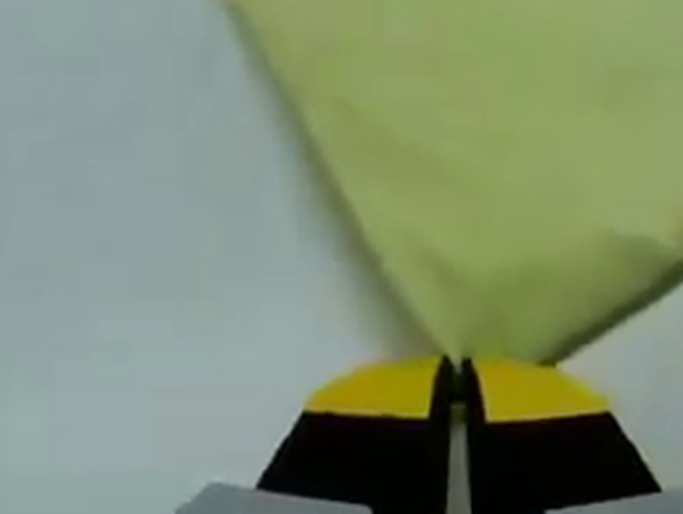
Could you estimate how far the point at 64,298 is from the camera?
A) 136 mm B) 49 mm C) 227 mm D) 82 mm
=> A
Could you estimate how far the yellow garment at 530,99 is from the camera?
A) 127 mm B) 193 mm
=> B
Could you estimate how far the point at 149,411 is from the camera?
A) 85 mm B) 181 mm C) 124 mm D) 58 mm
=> C
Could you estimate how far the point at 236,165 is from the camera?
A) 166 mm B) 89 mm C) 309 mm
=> A
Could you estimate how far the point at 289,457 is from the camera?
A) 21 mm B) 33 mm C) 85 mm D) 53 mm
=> C
